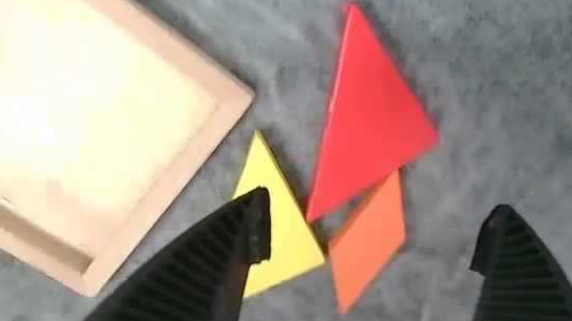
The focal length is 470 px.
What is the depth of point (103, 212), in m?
0.21
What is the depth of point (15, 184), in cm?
20.2
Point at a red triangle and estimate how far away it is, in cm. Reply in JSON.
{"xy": [365, 123], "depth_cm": 19.6}
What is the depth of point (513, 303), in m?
0.09
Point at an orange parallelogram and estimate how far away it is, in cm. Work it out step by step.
Position in the image: (369, 236)
Edge pixels: (345, 221), (391, 259)
Apparent span = √((391 − 345)² + (259 − 221)²) = 60 px
Actual span ≈ 2.9 cm
Depth = focal length × actual span / apparent span = 470 × 2.9 / 60 = 22.7 cm
